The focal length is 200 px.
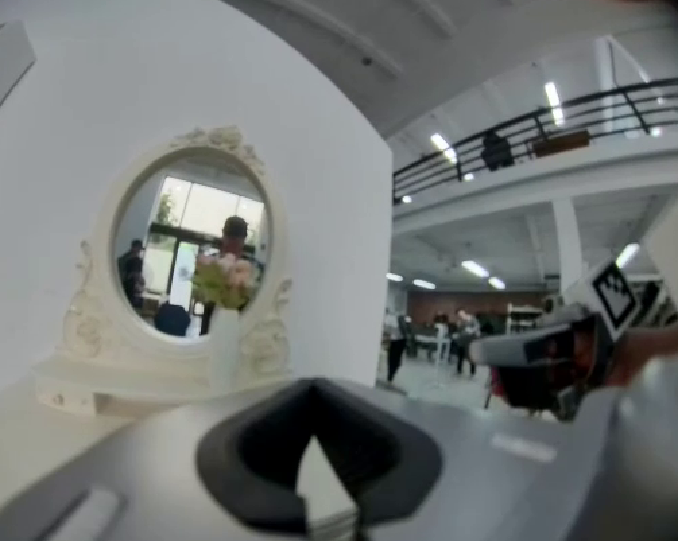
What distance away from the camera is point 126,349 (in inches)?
12.97

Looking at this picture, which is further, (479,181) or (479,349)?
(479,181)

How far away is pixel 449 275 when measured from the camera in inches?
209.28

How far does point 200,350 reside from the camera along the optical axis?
0.44 m

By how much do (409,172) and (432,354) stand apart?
14.716ft

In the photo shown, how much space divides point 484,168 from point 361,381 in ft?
11.46

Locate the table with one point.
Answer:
(12, 424)

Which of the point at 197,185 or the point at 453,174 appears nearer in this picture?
the point at 197,185

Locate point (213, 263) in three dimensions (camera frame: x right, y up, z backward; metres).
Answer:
(-0.287, 0.019, -0.412)

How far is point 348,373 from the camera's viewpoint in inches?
31.54

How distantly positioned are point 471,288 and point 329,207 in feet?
19.75

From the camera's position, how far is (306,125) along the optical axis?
755 millimetres

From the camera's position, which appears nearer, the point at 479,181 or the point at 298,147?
the point at 298,147

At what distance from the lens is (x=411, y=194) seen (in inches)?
134.40

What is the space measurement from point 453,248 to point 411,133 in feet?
9.68

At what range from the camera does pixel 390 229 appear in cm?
101.7

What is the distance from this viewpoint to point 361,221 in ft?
2.95

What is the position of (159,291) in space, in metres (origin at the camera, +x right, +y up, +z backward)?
(-0.485, -0.054, -0.425)
